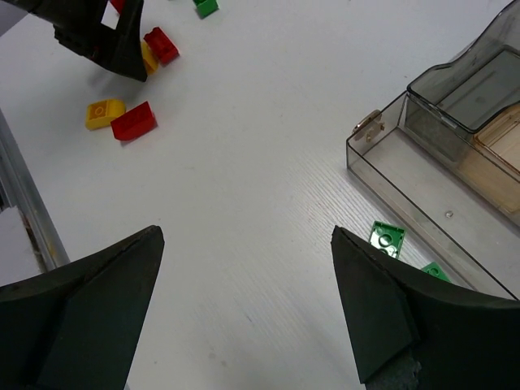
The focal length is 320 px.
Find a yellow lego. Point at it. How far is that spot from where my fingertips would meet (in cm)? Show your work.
Where the fingertips would meet: pixel (246, 235), depth ≈ 14.9 cm
Yellow lego: pixel (101, 113), depth ≈ 47.3 cm
Forward = object depth - fingertip depth = 47.3 - 14.9 = 32.4 cm
Right of the fingertips ≈ -23.1 cm
Down from the fingertips ≈ -14.6 cm
Distance = √(forward² + right² + down²) = √(32.4² + (-23.1)² + (-14.6)²) = 42.4 cm
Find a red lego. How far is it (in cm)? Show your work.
Position in the image: (134, 123)
Edges: (113, 133), (153, 113)
Apparent size = √((153 - 113)² + (133 - 113)²) = 45 px
Real size ≈ 6.4 cm
Depth = focal length × real size / apparent size = 320 × 6.4 / 45 = 45.5 cm
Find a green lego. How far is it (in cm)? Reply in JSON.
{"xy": [387, 237], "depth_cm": 33.0}
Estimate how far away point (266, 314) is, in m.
0.34
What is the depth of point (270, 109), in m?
0.42
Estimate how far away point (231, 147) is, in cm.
41.9
